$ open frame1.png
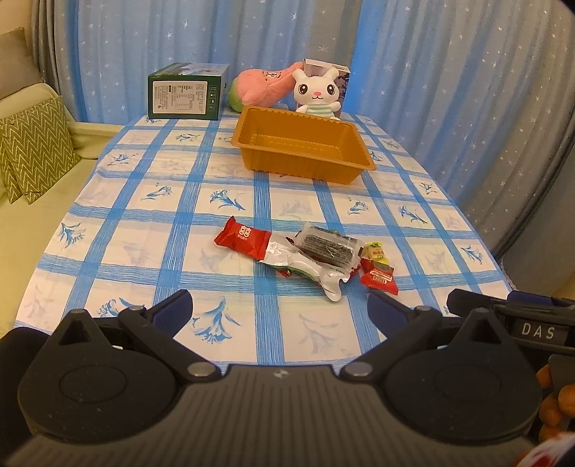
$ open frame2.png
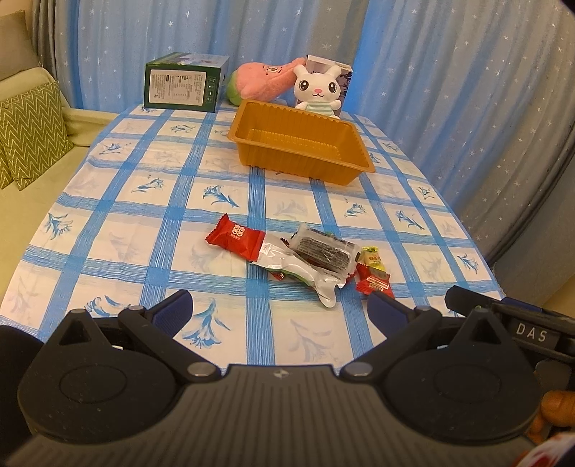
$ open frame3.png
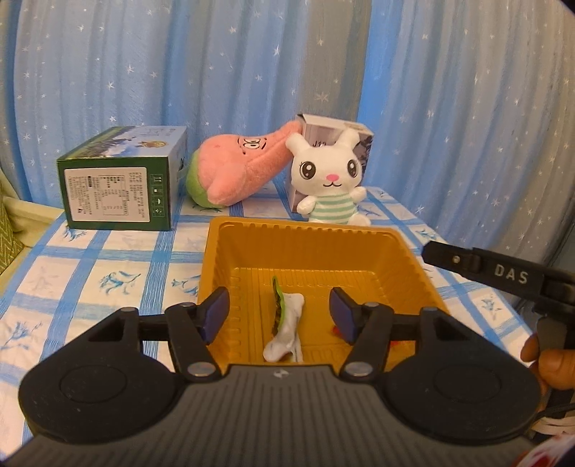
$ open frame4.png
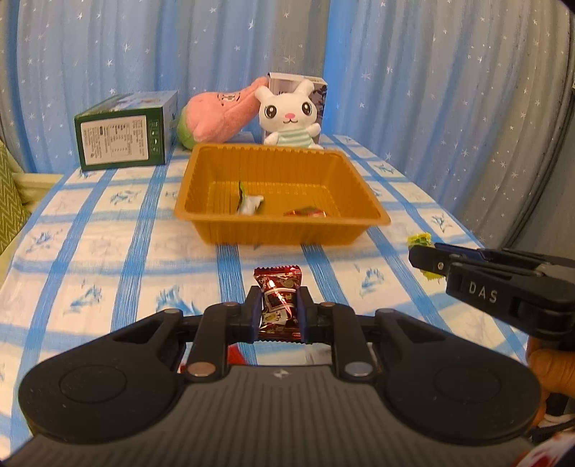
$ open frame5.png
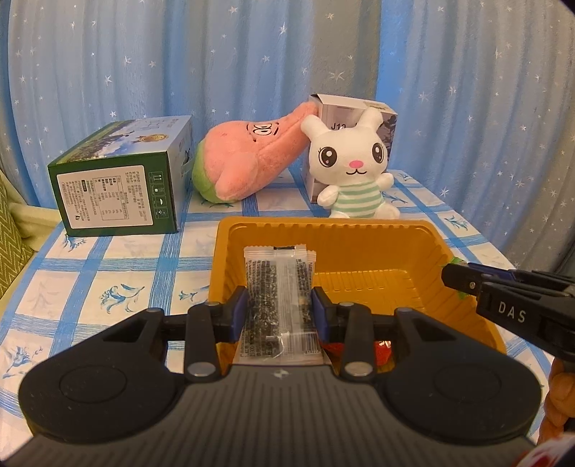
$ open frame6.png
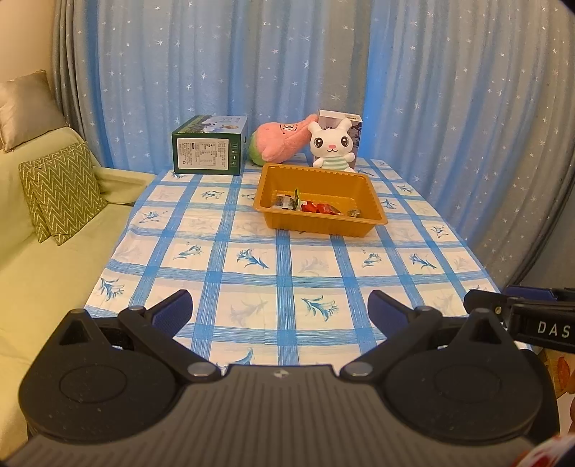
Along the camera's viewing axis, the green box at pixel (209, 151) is 73.7 cm out.
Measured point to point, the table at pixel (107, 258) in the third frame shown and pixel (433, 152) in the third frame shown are 85.7 cm apart.
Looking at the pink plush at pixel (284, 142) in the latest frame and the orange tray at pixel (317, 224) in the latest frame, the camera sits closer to the orange tray.
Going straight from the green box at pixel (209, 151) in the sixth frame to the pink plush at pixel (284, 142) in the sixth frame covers 23.3 cm.
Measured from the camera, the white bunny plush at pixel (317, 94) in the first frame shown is 65.5 cm away.
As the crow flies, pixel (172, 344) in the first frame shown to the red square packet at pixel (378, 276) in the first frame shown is 30.1 cm.
